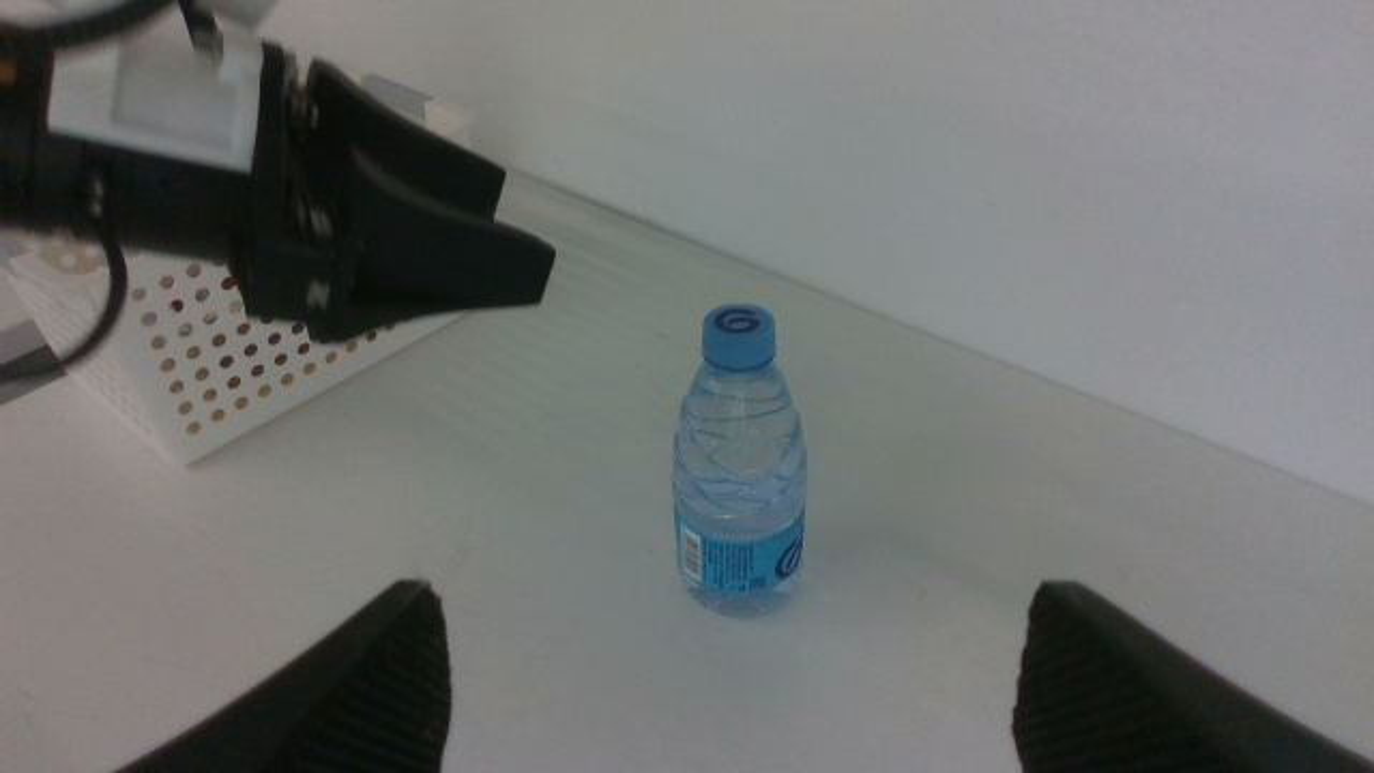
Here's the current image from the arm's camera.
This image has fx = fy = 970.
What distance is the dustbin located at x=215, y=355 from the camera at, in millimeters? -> Estimated at 560 mm.
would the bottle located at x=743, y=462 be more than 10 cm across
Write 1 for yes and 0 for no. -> 0
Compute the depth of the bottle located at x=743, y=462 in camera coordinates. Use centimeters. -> Somewhere near 43.7 cm.
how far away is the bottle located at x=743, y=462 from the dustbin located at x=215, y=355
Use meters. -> I'd say 0.325 m.
